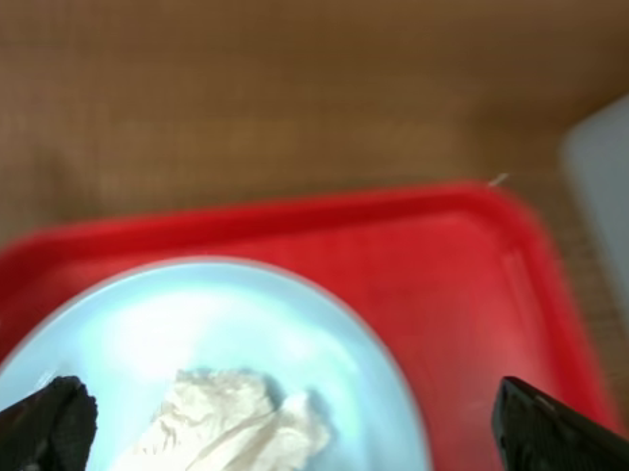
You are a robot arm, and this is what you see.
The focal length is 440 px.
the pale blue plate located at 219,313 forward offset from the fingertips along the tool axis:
4 in.
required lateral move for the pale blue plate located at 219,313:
Left.
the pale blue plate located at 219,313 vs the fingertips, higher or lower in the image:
Higher.
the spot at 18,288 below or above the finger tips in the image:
Above.
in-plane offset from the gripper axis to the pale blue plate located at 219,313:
Left 1 in and down 2 in.
